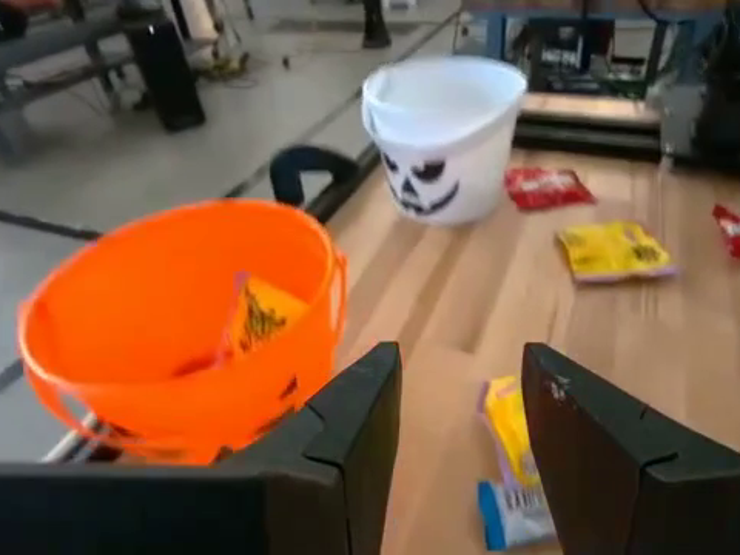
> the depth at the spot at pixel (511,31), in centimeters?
The spot at pixel (511,31) sits about 163 cm away.
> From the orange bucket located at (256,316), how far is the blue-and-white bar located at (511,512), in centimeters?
Around 19 cm, point to point.
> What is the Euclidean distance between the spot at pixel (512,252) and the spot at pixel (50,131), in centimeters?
About 361 cm.
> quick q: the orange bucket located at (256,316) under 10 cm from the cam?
No
